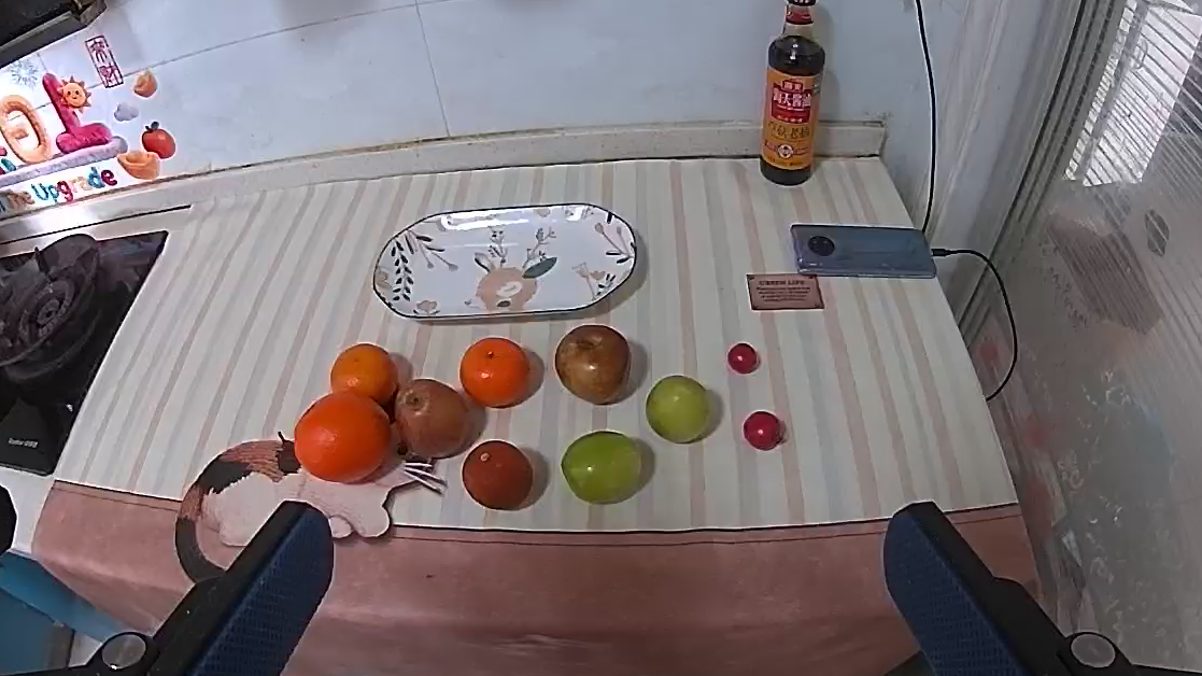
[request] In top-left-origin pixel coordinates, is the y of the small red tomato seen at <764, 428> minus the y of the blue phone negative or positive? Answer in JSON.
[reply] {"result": "positive"}
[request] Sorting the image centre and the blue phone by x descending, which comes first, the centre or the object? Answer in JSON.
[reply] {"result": "the object"}
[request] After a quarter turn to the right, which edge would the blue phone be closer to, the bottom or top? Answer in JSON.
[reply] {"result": "bottom"}
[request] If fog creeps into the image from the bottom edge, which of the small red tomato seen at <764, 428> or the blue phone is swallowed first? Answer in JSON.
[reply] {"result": "the small red tomato"}
